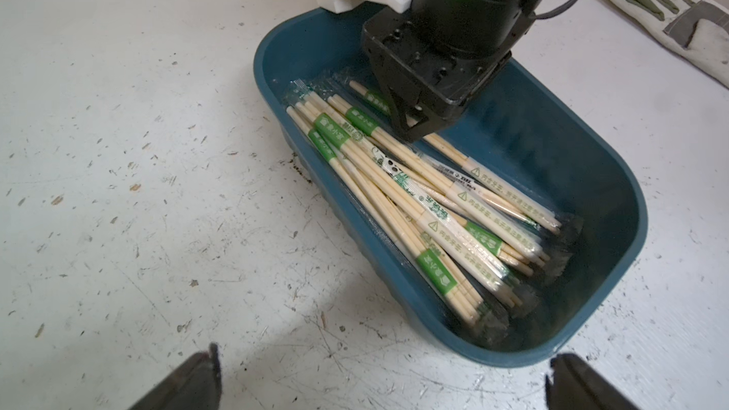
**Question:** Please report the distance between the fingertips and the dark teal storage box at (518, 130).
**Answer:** about 22.4 centimetres

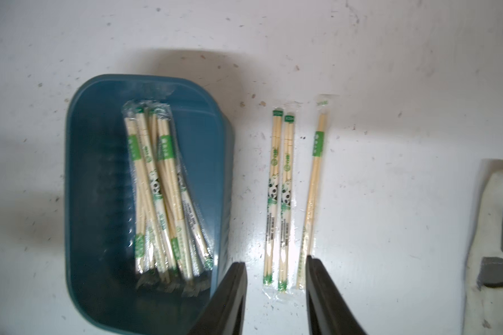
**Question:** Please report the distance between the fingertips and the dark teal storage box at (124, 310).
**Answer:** about 25.3 centimetres

